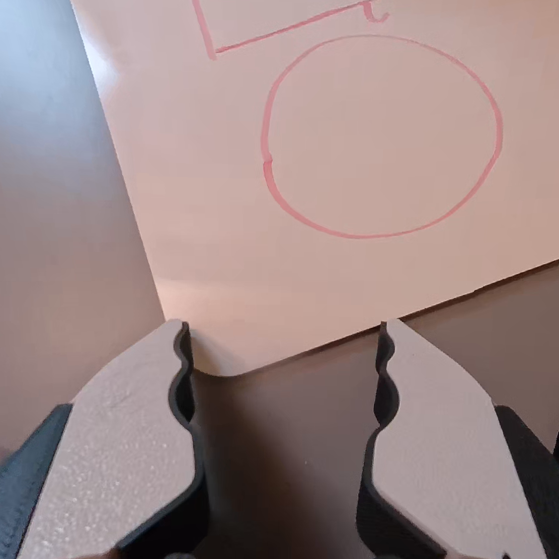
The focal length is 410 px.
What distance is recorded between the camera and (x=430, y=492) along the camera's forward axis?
0.065 metres

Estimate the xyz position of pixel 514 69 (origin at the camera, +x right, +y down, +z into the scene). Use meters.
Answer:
(0.099, -0.084, 0.186)

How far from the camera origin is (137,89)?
0.194 meters

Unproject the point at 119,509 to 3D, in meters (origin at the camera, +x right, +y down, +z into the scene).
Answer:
(-0.027, 0.039, 0.062)

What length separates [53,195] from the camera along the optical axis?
0.175 m

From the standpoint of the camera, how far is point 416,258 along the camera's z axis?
0.507ft

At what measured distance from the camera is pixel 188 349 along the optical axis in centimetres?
12.1

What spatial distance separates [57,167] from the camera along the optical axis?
18.1cm

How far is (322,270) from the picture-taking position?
155 mm

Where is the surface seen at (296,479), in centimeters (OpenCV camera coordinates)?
(0.6, 6.8, 12.5)

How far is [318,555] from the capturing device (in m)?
0.115

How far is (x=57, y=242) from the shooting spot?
0.546 feet
